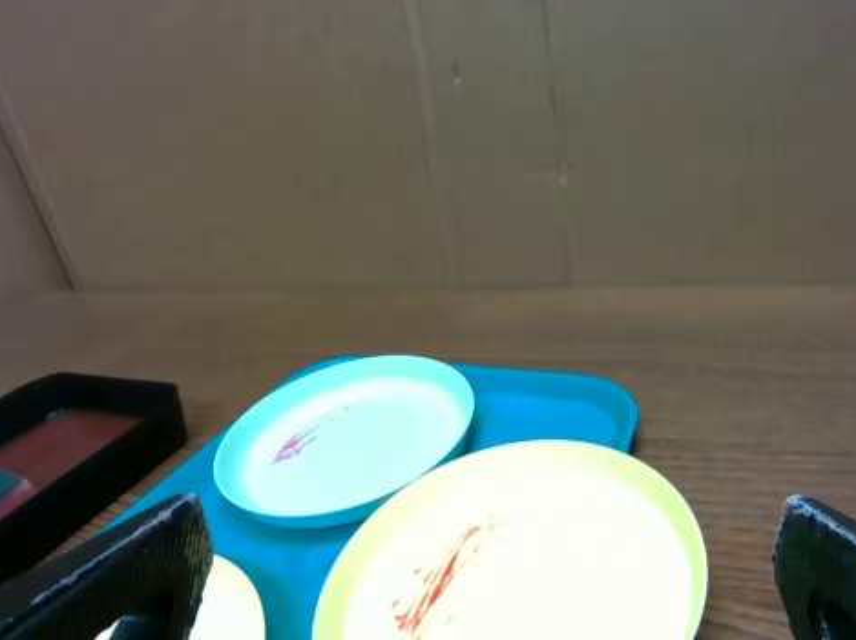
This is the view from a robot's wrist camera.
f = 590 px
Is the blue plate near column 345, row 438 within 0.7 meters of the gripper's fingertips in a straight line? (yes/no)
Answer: Yes.
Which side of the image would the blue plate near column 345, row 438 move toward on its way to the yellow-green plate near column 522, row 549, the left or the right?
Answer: Right.
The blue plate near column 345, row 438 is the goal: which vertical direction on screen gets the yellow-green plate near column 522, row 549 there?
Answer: Up.
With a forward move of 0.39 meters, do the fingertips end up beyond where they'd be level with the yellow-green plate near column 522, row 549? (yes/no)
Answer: Yes.
